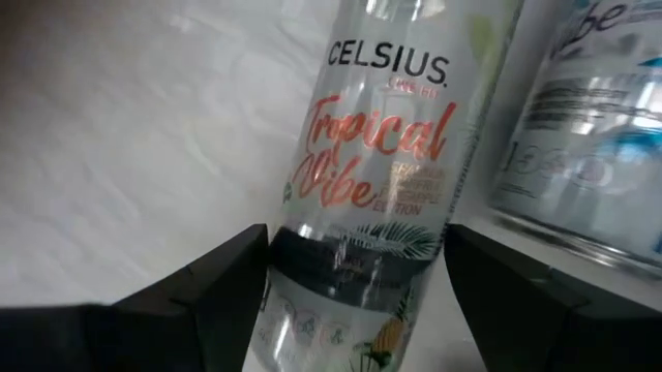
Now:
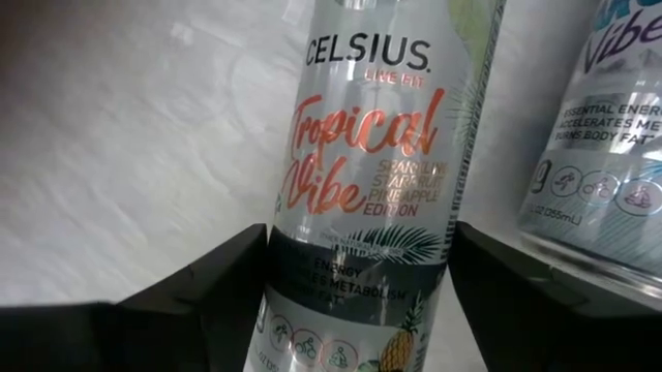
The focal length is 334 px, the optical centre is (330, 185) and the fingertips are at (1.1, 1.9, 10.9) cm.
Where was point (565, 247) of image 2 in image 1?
[531, 222]
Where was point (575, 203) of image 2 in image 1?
[535, 178]
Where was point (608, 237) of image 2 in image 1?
[562, 209]
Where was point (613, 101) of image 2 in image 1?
[571, 86]
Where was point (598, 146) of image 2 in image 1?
[556, 126]
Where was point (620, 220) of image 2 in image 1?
[571, 193]
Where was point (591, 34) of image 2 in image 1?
[557, 25]
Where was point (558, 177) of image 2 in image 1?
[521, 156]
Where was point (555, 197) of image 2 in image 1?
[519, 175]
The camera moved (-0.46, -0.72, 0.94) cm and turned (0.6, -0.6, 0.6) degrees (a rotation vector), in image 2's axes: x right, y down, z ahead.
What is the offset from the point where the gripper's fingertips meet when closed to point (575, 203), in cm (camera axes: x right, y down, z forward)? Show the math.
Match in image 1: (535, 178)
Lens distortion: small
Without the rotation = (535, 178) rotated by (-0.6, 0.6, -0.6) degrees = (540, 179)
Disparity in x = 540 - 575 = -35 px
Pixels from centre = 540 - 330 = 210 px
Depth = (focal length * move right - pixels from centre * move ahead) / disparity = (334 * (-0.46) - 210 * 0.94) / (-35) = (-153.64 - 197.4) / (-35) = -351.04 / (-35) = 10.0 cm
Right of the camera = (x - centre x) * depth / focal length = (575 - 330) * 10.0 / 334 = 7.3 cm
Down from the camera = (y - centre y) * depth / focal length = (203 - 185) * 10.0 / 334 = 0.5 cm
From the fingertips = (right, down, depth) - fingertips = (7.3, 0.5, 10.0) - (1.1, 1.9, 10.9) = (6.2, -1.4, -0.9) cm
If I closed now, would that point be between the fingertips? no
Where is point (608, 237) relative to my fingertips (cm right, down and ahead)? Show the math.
Match in image 1: (562, 209)
Lens distortion: small
Without the rotation = (562, 209) rotated by (-0.6, 0.6, -0.6) degrees = (568, 210)
Disparity in x = 568 - 608 = -40 px
Pixels from centre = 568 - 330 = 238 px
Depth = (focal length * move right - pixels from centre * move ahead) / disparity = (334 * (-0.46) - 238 * 0.94) / (-40) = (-153.64 - 223.72) / (-40) = -377.36 / (-40) = 9.4 cm
Right of the camera = (x - centre x) * depth / focal length = (608 - 330) * 9.4 / 334 = 7.8 cm
Down from the camera = (y - centre y) * depth / focal length = (237 - 185) * 9.4 / 334 = 1.5 cm
From the fingertips = (right, down, depth) - fingertips = (7.8, 1.5, 9.4) - (1.1, 1.9, 10.9) = (6.7, -0.4, -1.5) cm
If I closed now, would that point be between the fingertips? no
